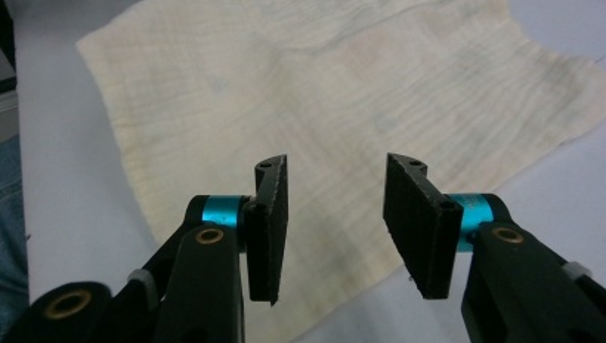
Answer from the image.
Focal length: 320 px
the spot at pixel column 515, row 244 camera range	64 mm
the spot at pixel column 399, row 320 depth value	144 mm
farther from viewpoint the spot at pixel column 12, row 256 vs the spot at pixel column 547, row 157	the spot at pixel column 12, row 256
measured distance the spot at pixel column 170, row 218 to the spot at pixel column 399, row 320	129 mm
